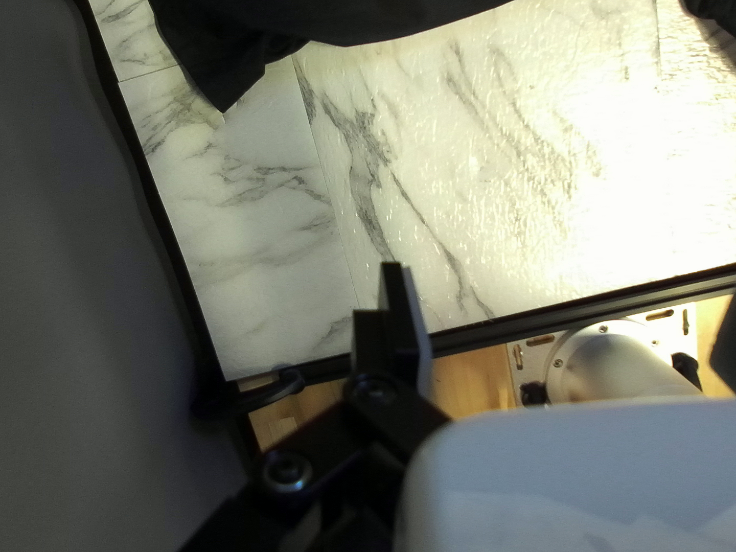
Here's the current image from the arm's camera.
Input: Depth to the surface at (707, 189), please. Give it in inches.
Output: 21 inches
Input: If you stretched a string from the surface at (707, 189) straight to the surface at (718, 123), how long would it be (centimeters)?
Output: 6 centimeters
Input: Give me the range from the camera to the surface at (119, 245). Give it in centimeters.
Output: 47 centimeters
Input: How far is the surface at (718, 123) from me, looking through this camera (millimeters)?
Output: 521 millimeters
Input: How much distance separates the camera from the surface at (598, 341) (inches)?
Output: 21 inches
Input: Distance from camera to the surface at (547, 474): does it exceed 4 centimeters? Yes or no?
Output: yes
